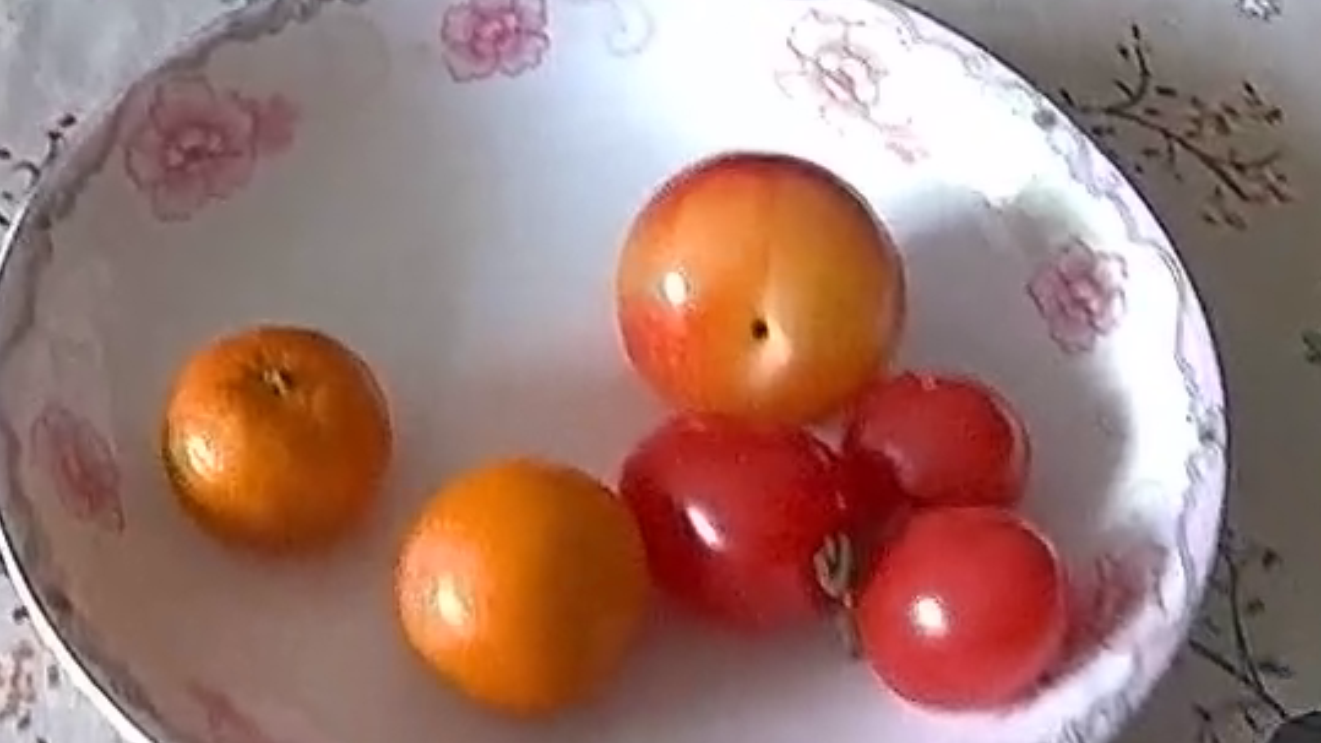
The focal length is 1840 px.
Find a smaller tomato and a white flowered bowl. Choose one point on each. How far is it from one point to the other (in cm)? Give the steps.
Smaller tomato: pixel (738, 513), depth ≈ 25.1 cm
White flowered bowl: pixel (410, 160), depth ≈ 31.0 cm
Offset across the image ≈ 8.2 cm
Depth offset = 31.0 − 25.1 = 5.9 cm
Straight-line distance = √(offset across the image² + depth offset²) = √(8.2² + 5.9²) = 10.1 cm
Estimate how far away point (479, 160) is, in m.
0.314
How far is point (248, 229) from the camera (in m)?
0.295
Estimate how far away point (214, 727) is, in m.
0.230
